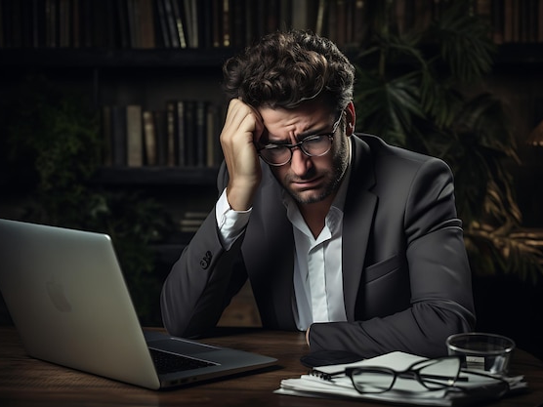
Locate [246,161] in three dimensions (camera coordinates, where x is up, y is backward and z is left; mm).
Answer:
(89, -1792, 53)

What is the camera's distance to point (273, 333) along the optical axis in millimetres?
1747

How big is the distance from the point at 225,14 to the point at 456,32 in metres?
1.00

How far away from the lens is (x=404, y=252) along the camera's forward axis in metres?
1.85

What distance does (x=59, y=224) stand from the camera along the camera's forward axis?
3577 mm

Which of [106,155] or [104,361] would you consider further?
[106,155]

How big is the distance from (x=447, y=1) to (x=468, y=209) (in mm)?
859

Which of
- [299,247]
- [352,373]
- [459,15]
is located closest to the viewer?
[352,373]

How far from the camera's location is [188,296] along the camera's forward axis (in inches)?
69.9

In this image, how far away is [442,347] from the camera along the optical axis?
153 centimetres

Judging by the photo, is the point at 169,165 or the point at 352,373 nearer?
the point at 352,373

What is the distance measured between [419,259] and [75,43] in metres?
2.50

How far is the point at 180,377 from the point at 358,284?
25.2 inches

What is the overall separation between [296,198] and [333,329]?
1.25 feet

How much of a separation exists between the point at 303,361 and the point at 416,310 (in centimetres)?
27

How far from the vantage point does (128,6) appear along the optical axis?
12.1 feet

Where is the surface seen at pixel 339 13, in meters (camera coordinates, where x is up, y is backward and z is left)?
(0.79, -3.53, -0.28)

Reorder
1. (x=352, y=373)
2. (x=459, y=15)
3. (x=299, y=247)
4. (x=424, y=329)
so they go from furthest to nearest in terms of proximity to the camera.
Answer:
1. (x=459, y=15)
2. (x=299, y=247)
3. (x=424, y=329)
4. (x=352, y=373)

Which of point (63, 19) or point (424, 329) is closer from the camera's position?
point (424, 329)

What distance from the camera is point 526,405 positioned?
121 cm

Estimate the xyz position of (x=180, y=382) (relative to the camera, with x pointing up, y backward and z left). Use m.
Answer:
(-0.27, -1.29, 0.14)

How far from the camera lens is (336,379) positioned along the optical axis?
125cm

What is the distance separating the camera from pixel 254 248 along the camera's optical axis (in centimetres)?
195
